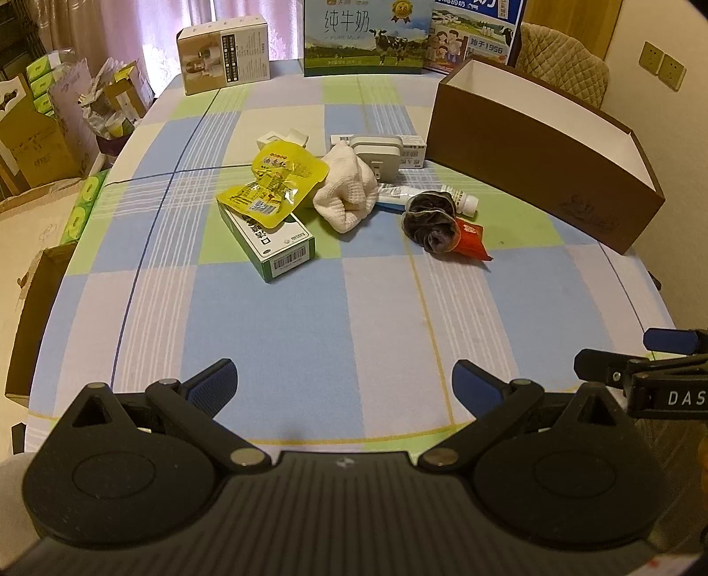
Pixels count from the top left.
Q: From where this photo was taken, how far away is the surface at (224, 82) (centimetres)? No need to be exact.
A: 56
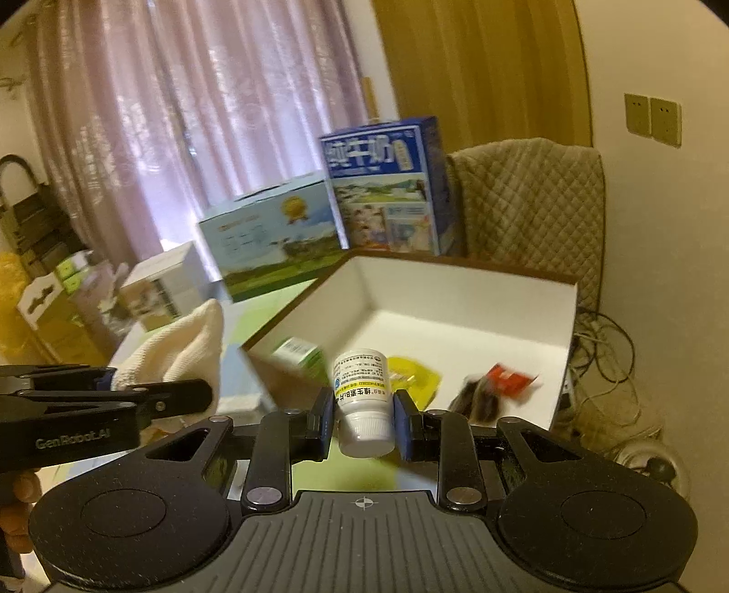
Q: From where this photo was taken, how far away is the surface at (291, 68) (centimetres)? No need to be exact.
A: 118
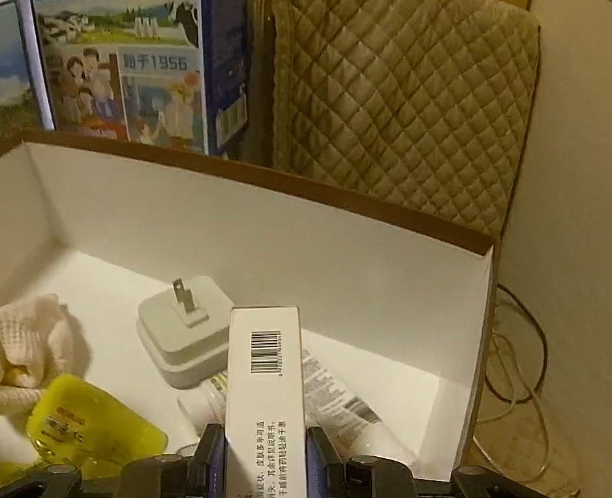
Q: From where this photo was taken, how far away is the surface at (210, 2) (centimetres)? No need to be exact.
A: 41
